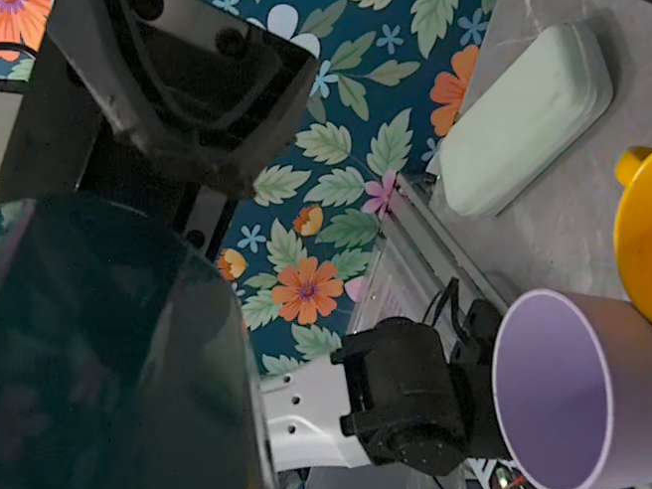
Is the pale green case located at (548, 99) narrow enough to fit between gripper fingers that open to 10cm?
Yep.
Keeping the camera still, which direction would the pale green case located at (548, 99) have to move to be centred left-to-right in the image? Answer left or right.
left
